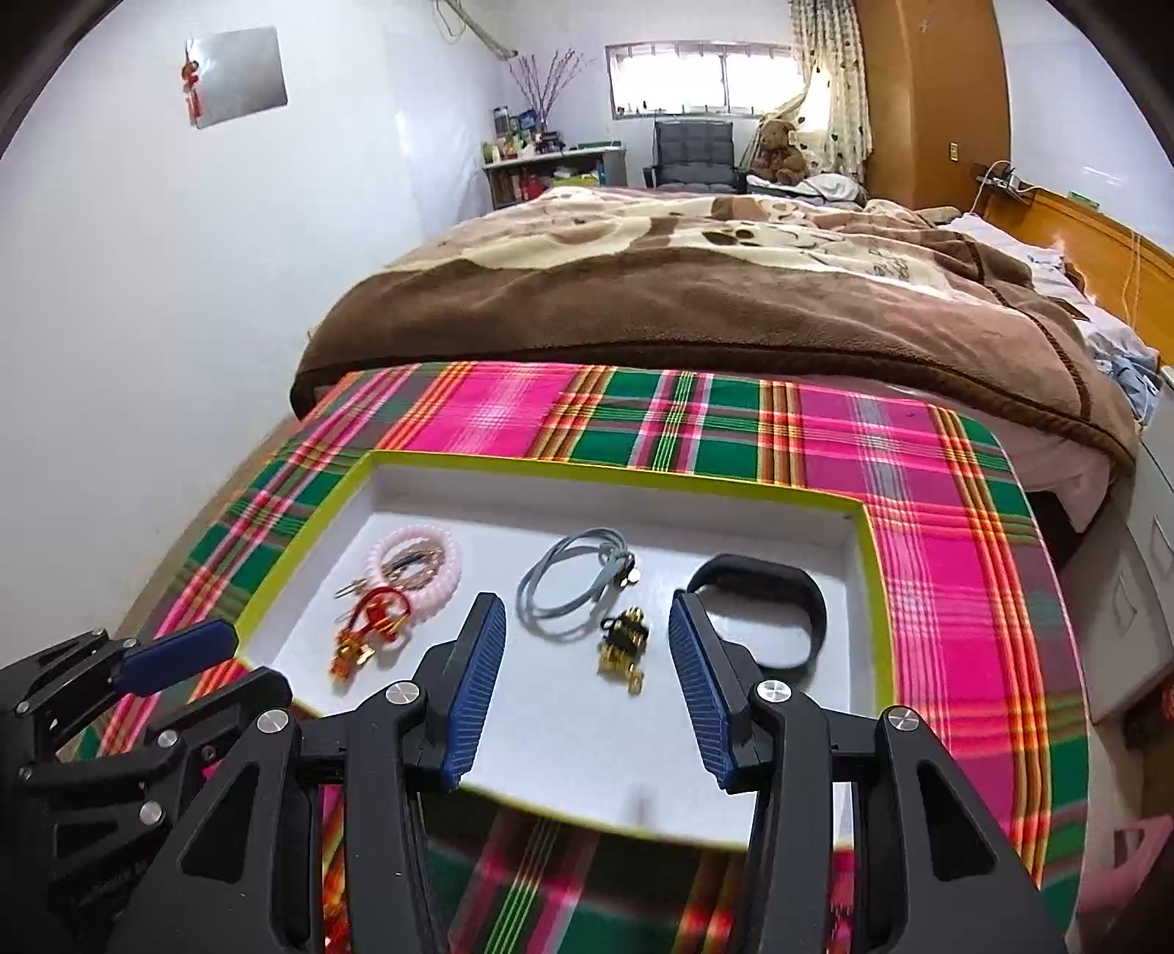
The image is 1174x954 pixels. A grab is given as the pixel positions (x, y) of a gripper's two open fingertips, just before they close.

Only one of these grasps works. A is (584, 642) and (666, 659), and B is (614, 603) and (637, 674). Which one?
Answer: A

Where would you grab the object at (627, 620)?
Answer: [[555, 647], [693, 646]]

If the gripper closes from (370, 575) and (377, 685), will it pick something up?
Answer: No

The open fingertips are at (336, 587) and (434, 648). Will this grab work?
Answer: Yes

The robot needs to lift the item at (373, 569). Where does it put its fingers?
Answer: [[330, 640], [463, 536]]

